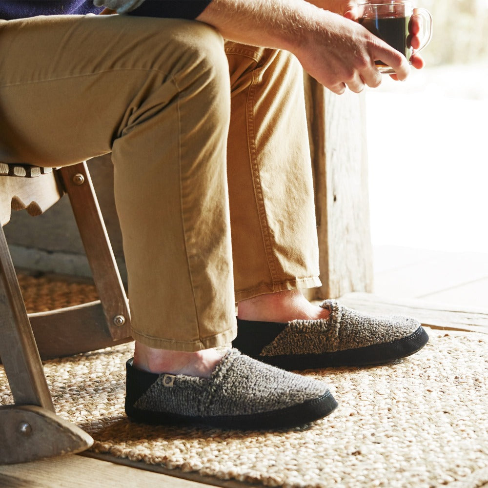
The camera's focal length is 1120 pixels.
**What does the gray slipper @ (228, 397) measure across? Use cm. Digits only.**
11

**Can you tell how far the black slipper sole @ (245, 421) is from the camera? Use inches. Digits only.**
61

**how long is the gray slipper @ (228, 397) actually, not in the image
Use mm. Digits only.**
286

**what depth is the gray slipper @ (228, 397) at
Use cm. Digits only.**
154

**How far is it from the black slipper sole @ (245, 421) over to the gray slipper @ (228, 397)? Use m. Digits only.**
0.04

